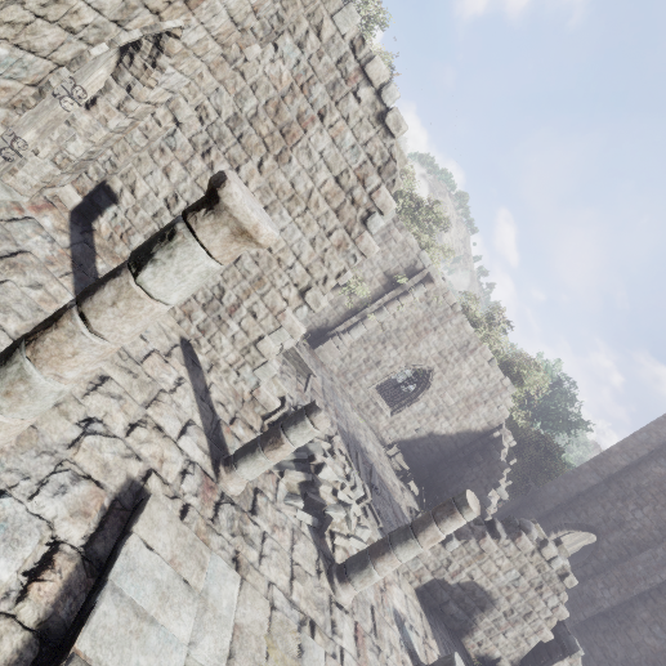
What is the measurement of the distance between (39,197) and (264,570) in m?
7.96

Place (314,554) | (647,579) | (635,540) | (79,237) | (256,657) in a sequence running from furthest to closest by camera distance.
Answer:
1. (635,540)
2. (647,579)
3. (314,554)
4. (79,237)
5. (256,657)

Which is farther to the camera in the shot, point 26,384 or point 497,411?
point 497,411

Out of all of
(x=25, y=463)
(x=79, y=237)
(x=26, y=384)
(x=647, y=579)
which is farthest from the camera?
(x=647, y=579)

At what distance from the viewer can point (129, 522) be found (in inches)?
205

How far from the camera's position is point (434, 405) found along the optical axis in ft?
71.7

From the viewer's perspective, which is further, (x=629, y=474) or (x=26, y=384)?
(x=629, y=474)

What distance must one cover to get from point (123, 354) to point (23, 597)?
3.93 m

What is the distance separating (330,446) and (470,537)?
4.93 metres

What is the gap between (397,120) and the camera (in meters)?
8.26

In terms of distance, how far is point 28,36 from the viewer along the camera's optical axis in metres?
4.01

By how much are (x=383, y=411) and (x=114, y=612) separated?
18197 millimetres

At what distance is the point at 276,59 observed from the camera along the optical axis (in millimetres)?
7881

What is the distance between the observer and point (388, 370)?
21.0 m

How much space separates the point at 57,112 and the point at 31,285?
2.93m

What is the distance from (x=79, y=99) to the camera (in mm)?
6405

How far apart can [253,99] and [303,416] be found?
21.0 feet

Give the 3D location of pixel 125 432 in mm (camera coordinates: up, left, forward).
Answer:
(-1463, 3110, 6179)

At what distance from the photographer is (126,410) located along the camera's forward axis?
646 centimetres

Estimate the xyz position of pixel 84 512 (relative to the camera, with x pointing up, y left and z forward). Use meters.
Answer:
(-2.09, 2.93, 4.91)

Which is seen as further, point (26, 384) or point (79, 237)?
point (79, 237)

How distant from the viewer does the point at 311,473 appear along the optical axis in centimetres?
1021

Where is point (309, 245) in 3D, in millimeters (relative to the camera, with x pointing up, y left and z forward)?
(1988, 527, 9095)
